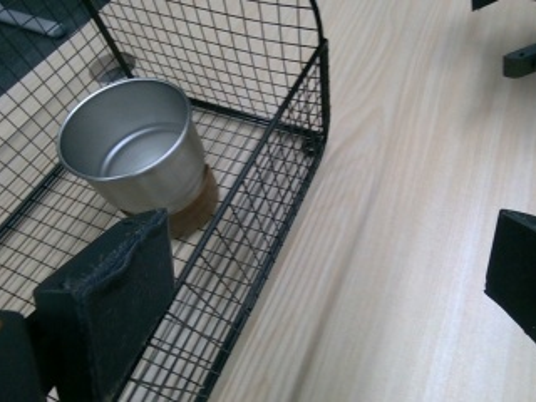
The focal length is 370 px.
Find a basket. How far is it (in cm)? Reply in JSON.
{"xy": [247, 106], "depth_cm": 34.1}
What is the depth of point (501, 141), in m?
0.303
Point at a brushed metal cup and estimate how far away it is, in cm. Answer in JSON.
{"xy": [129, 144], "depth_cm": 26.0}
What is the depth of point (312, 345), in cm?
23.1
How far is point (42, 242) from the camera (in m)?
0.279
